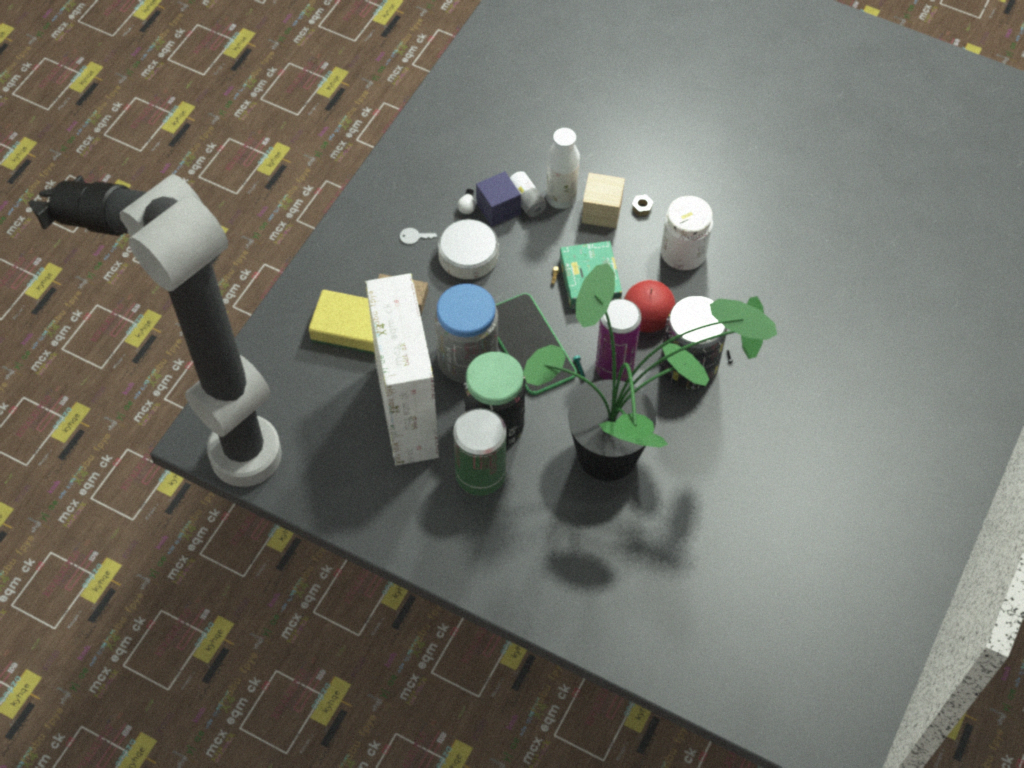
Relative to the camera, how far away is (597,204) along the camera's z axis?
2240 millimetres

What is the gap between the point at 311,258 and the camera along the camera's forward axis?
2.249m

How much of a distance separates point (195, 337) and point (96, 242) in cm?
143.8

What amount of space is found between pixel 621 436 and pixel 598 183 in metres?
0.509

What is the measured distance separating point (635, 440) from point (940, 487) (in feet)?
1.506

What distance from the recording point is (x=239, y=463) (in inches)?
80.32

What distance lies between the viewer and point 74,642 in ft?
8.862

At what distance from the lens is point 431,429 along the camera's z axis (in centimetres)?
201.6

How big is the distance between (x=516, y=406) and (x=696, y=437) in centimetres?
26.0

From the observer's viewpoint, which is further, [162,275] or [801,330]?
[801,330]

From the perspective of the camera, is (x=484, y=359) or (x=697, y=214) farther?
(x=697, y=214)

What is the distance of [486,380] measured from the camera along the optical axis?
6.559ft

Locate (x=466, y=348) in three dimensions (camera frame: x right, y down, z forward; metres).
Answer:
(-0.060, -0.046, 2.061)

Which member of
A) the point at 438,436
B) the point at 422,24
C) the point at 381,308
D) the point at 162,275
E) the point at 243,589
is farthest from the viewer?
the point at 422,24

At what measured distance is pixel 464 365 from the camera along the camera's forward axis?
2.098 metres

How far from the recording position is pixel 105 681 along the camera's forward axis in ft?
8.747

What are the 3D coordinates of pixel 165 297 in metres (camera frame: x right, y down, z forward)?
(-0.675, -0.168, 3.065)
